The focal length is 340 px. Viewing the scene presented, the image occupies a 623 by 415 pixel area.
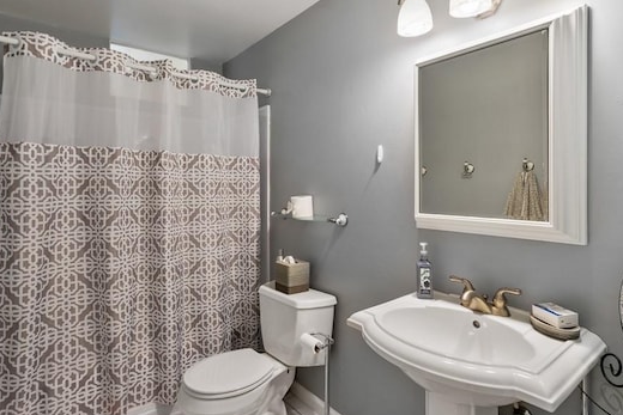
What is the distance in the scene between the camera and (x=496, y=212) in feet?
3.87

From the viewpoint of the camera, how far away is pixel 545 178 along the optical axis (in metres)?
1.06

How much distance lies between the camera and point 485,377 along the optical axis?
0.82 metres

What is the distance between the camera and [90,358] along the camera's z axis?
1.80 meters

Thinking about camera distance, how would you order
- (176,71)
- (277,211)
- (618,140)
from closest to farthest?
(618,140)
(176,71)
(277,211)

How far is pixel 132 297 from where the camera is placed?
74.7 inches

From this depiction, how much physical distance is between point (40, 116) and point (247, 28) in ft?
4.17

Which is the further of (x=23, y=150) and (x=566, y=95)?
(x=23, y=150)

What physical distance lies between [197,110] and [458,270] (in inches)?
65.5

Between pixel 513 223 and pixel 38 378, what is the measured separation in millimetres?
2160

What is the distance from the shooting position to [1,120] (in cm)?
155

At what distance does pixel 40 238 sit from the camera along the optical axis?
1636 mm

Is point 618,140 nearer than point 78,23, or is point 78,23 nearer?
point 618,140

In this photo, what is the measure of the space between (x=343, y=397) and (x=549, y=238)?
1.35 metres

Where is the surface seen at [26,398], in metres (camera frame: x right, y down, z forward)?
(-1.31, 0.88, 1.64)

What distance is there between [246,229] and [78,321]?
99cm

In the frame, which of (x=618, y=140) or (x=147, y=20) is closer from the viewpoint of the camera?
(x=618, y=140)

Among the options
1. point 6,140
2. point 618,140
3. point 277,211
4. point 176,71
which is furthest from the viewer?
point 277,211

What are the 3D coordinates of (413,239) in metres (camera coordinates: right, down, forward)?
(0.44, 0.14, 1.47)

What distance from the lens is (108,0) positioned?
191cm

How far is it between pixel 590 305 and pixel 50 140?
223cm

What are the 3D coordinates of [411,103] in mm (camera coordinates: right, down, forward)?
(429, -446, 1446)

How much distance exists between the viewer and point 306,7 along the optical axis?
77.2 inches
